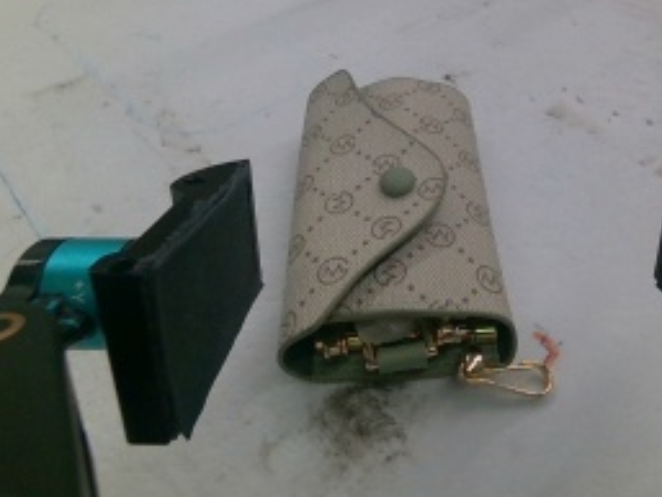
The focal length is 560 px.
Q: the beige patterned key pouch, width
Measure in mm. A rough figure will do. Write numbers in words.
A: fifty-six millimetres
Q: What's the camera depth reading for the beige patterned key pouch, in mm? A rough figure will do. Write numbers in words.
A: one hundred forty-two millimetres
